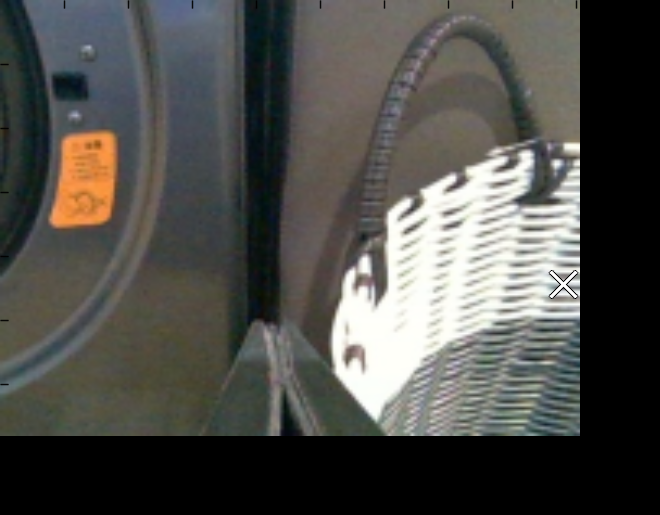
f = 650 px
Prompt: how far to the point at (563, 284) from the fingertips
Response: The fingertips are 35.4 cm from the point at (563, 284).

